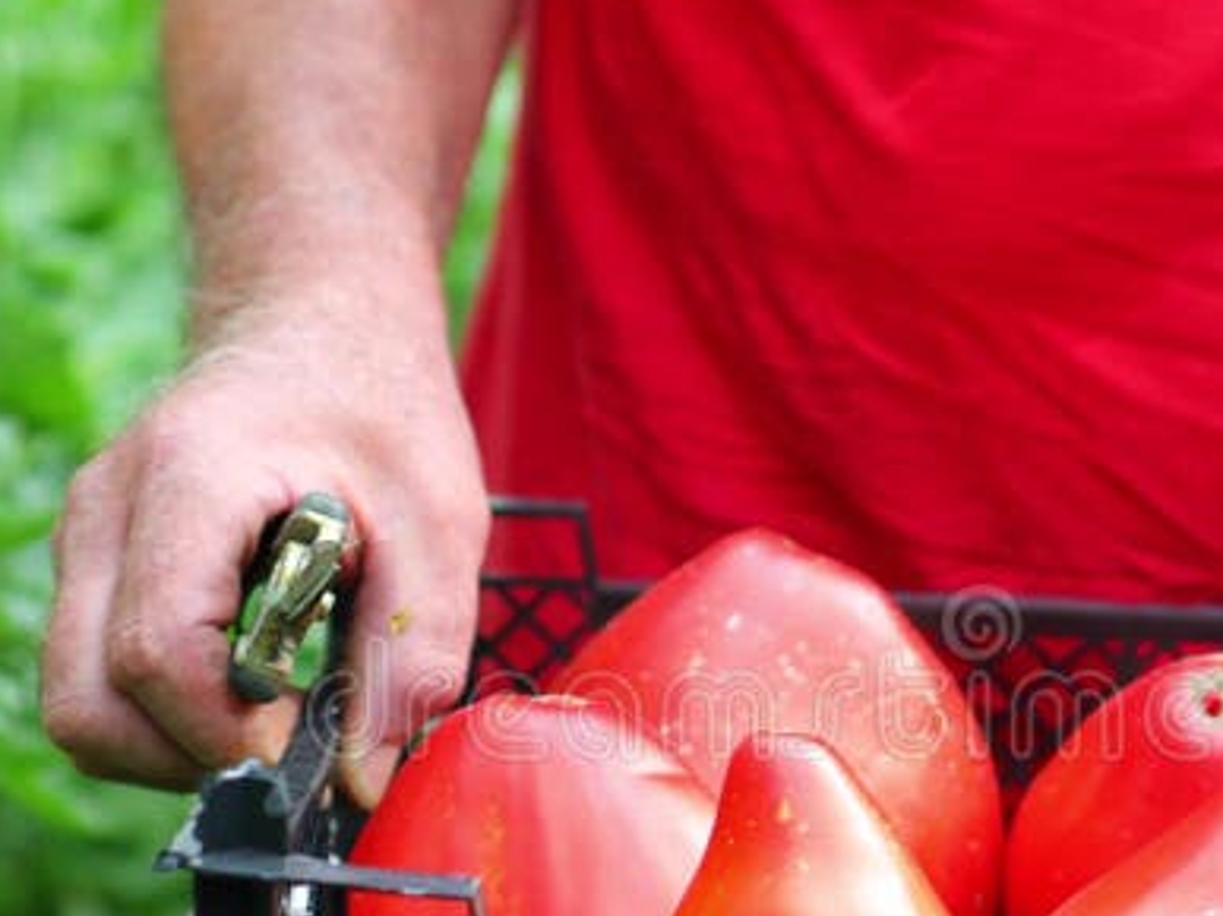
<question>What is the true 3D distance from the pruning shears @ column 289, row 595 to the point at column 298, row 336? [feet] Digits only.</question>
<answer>0.4</answer>
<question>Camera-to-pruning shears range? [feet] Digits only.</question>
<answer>3.3</answer>
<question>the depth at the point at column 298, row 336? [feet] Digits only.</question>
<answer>3.7</answer>
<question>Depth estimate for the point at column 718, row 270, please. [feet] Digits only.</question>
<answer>4.4</answer>
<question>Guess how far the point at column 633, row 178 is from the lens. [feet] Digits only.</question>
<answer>4.5</answer>
